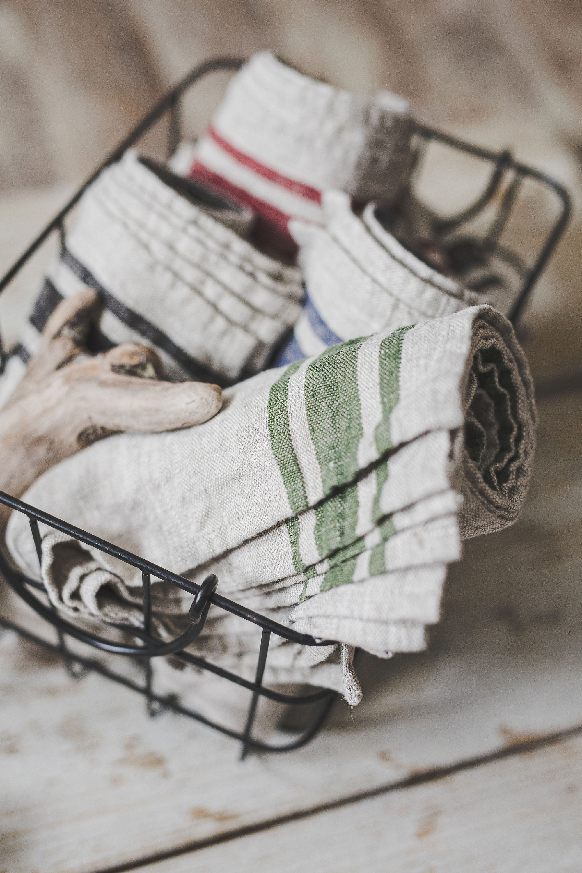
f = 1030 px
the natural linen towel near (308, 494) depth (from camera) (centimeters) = 46
